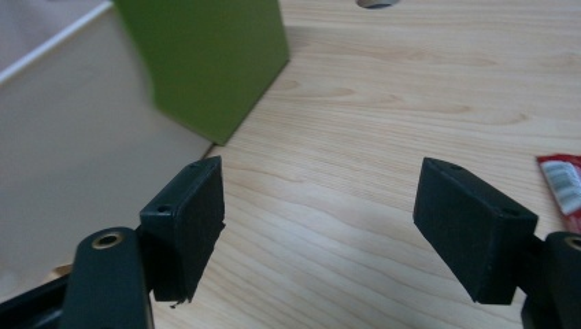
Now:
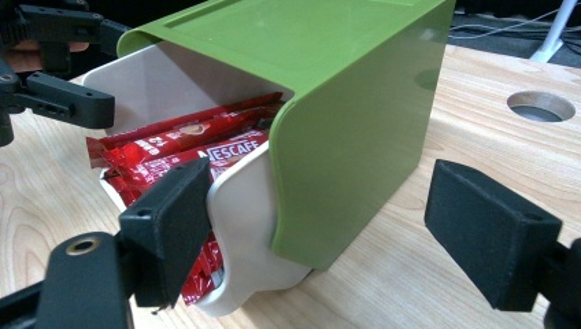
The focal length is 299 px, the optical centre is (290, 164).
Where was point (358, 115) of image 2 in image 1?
out of view
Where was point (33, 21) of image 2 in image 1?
out of view
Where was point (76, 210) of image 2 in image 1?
out of view
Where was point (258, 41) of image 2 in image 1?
out of view
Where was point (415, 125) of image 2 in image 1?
[265, 15]
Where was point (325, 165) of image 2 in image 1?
[177, 31]
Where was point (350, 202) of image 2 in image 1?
[222, 77]
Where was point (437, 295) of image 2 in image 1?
[309, 133]
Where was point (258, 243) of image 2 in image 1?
[141, 100]
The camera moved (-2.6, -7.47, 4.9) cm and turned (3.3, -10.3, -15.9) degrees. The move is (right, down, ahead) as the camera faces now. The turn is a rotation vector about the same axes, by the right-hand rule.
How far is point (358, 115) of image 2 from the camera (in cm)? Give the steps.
In image 1: out of view, so can't triangulate
Estimated depth: about 13.1 cm
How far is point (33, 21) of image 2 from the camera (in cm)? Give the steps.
In image 1: out of view, so can't triangulate
Estimated depth: about 19.6 cm
